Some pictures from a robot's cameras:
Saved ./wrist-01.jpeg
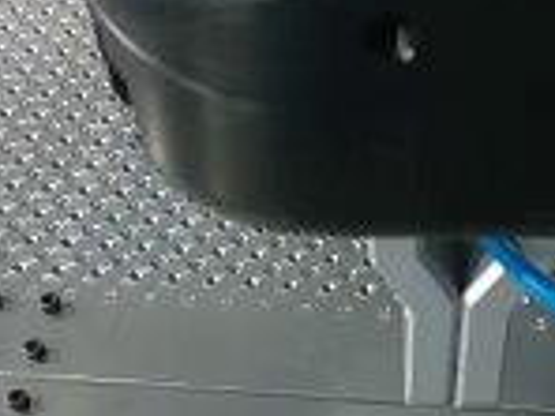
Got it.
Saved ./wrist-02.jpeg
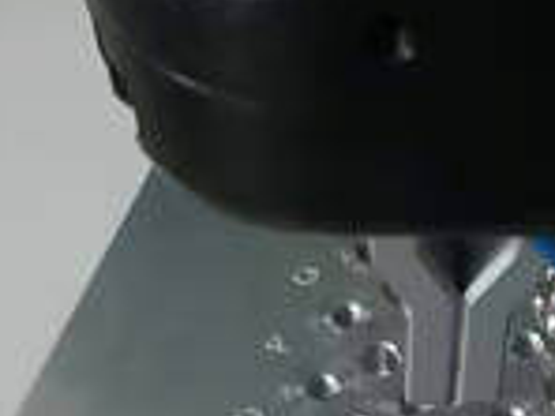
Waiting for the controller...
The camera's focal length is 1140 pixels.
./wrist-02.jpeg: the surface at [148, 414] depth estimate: 240 mm
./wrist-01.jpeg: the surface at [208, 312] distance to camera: 576 mm
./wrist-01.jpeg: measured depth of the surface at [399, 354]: 551 mm
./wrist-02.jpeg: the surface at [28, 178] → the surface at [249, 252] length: 68 mm
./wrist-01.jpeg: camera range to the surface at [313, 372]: 546 mm
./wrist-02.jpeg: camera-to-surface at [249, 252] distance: 270 mm
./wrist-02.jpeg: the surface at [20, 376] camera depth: 256 mm
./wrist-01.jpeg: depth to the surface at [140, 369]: 551 mm
